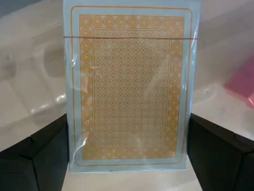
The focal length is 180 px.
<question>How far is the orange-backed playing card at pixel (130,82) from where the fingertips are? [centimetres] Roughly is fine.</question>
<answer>3 centimetres.</answer>
